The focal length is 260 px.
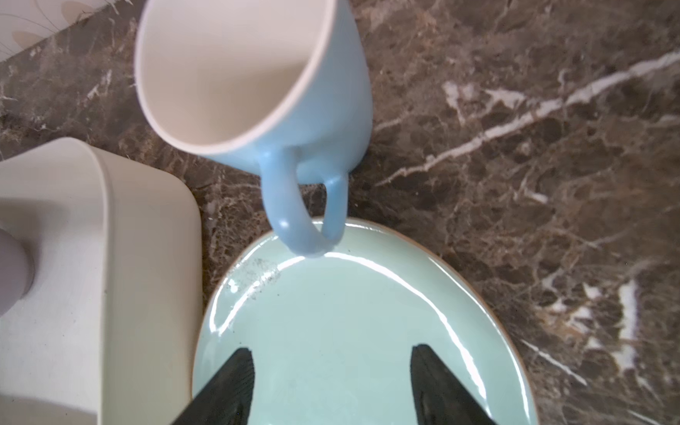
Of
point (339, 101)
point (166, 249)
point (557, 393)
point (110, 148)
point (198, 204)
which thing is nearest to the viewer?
point (339, 101)

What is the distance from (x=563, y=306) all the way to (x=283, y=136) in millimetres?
156

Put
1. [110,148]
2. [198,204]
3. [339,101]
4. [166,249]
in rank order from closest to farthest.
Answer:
[339,101]
[166,249]
[198,204]
[110,148]

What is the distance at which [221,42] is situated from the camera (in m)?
0.118

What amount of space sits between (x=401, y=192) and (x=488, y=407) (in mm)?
112

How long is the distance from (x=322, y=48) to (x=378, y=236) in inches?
3.72

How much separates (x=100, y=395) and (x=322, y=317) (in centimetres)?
11.8

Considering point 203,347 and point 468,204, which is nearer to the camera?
point 468,204

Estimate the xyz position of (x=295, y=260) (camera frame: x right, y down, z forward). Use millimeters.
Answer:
(-30, 30, 171)

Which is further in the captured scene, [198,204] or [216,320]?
[198,204]

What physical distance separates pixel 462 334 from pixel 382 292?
4.4 cm

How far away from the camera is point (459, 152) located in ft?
0.510

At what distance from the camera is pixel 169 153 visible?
0.234m

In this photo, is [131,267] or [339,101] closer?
[339,101]

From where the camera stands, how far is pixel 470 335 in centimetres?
12.9

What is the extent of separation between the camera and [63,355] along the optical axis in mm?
253

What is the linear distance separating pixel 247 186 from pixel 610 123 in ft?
0.730

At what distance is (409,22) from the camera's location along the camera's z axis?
172 millimetres

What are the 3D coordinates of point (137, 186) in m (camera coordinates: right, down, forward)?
(-0.128, -0.015, 0.160)

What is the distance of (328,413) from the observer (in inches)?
6.31

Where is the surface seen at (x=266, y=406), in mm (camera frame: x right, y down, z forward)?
(-49, 122, 172)

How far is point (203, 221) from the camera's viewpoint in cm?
21.5

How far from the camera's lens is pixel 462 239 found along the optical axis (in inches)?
5.96
